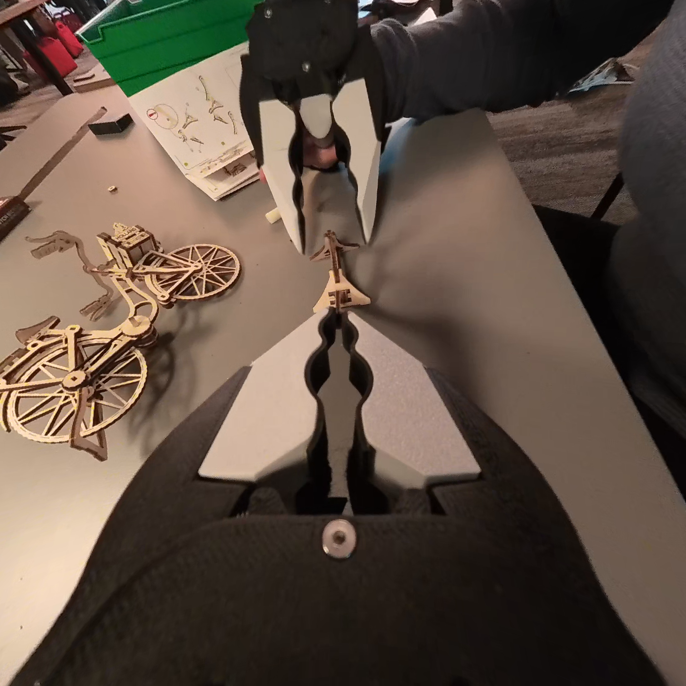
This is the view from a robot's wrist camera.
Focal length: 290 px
Q1. the bicycle model at <136, 328> further than 8.2 cm from cam
(Y/N)
A1. Y

Q2. How far from the camera would you say the instruction sheets at <200, 122> is? Reply in plain English.
A2. The distance from the camera to the instruction sheets at <200, 122> is 33.5 cm.

Q3. Check whether the distance from the camera to the bin at <167, 40> is below 27 cm. (Y/N)
A3. N

Q4. Estimate depth: the table at <464, 259>. Reply in plain English.
A4. The picture puts the table at <464, 259> at a depth of 20.5 cm.

Q5. dist the bicycle model at <136, 328> to the instruction sheets at <200, 122>? Reply in plain English.
A5. The distance from the bicycle model at <136, 328> to the instruction sheets at <200, 122> is 29.1 cm.

Q6. Range to the surface at <378, 430>? Reply in plain English.
A6. From the lens, the surface at <378, 430> is about 7.5 cm away.

Q7. Can you tell me which is farther away, the surface at <256, 33> or the surface at <489, 640>? Reply in plain English.
A7. Of the surface at <256, 33> and the surface at <489, 640>, the one farther from the camera is the surface at <256, 33>.

